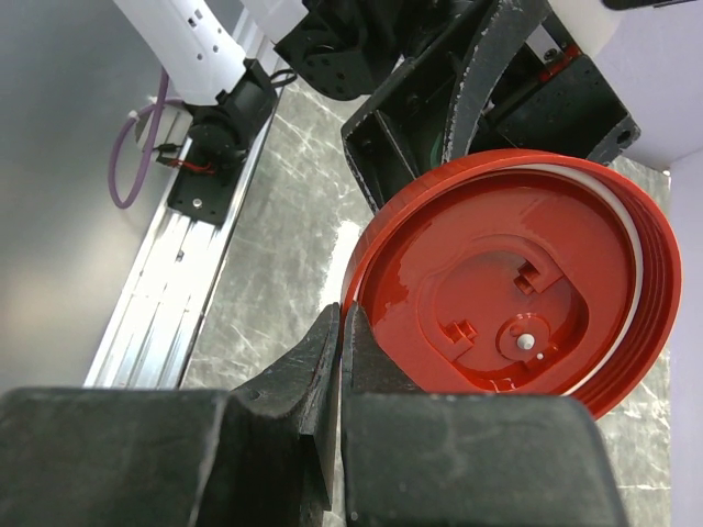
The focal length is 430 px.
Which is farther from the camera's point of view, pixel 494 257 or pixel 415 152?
pixel 415 152

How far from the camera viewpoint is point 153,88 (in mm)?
553

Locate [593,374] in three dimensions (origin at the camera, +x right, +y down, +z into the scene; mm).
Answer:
(92, 45, 168)

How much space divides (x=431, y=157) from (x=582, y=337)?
93mm

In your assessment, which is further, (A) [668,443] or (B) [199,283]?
(A) [668,443]

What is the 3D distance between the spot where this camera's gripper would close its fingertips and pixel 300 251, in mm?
415

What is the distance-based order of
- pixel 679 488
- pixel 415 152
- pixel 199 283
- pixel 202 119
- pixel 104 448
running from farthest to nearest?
1. pixel 679 488
2. pixel 199 283
3. pixel 202 119
4. pixel 415 152
5. pixel 104 448

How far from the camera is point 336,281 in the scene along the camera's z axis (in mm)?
561

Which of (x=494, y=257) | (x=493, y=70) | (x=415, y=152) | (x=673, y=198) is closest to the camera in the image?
(x=494, y=257)

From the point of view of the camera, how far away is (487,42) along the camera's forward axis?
16.2 cm

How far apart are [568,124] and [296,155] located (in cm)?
42.7

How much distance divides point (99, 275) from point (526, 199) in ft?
1.605

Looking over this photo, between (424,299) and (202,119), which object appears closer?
(424,299)

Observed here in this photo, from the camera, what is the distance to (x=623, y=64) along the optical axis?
63.7 cm

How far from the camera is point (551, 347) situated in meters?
0.166

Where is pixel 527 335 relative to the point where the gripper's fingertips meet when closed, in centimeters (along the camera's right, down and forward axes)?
(6.8, 0.9, 1.1)

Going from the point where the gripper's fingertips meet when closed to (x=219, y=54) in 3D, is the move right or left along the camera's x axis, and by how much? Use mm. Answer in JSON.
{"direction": "left", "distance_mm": 123}

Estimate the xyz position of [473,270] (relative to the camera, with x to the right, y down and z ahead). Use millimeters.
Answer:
(40, 3, 150)

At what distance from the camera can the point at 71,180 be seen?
1.633 feet

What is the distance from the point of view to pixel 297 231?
56.3cm

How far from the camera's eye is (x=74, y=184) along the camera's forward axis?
19.59 inches

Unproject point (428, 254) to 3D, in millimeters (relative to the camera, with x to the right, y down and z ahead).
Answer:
(23, -2, 144)

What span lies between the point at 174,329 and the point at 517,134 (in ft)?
1.393

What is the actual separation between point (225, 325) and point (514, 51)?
434 mm

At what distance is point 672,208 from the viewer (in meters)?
0.778

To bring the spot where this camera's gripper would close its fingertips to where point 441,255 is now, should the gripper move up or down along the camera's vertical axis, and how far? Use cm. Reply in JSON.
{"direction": "up", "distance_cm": 2.0}

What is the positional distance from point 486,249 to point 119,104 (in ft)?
1.819
